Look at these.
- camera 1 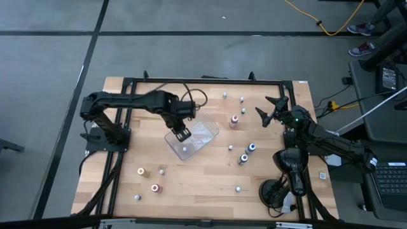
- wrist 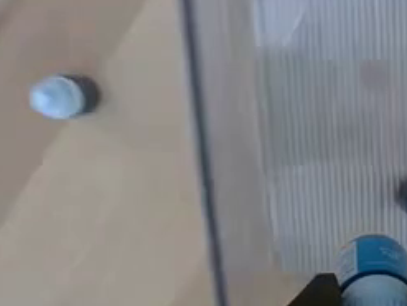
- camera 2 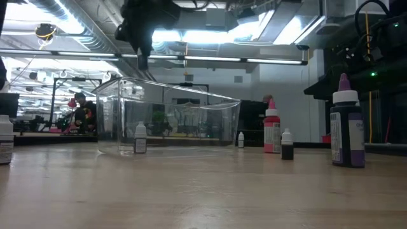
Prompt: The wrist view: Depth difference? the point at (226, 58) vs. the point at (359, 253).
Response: 16.8 cm

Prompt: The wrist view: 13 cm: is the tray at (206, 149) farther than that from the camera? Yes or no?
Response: Yes

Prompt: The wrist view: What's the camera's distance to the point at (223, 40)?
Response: 27.2 cm

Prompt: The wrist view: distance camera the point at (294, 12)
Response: 26.7 cm

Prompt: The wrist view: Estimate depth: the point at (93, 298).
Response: 29.7 cm

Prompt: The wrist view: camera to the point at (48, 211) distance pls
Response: 29.2 cm

